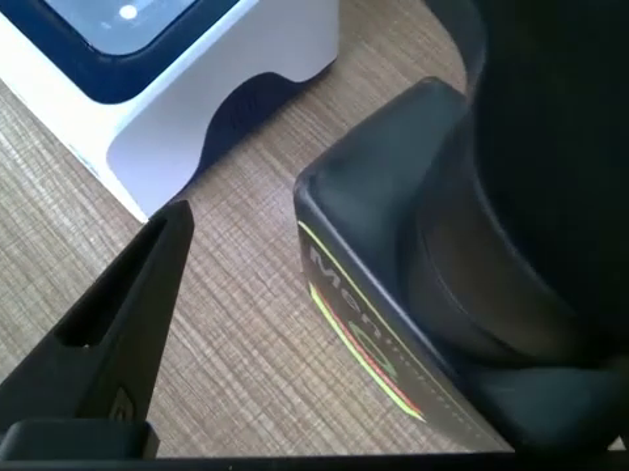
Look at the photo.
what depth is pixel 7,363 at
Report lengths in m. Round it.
Approx. 0.16 m.
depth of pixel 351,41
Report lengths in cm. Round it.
Approx. 19 cm.
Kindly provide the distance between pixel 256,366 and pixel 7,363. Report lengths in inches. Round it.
Approx. 4 in.
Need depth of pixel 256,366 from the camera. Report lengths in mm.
Approx. 155 mm.
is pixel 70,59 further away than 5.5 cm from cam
Yes.
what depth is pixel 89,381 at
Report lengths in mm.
Approx. 73 mm.
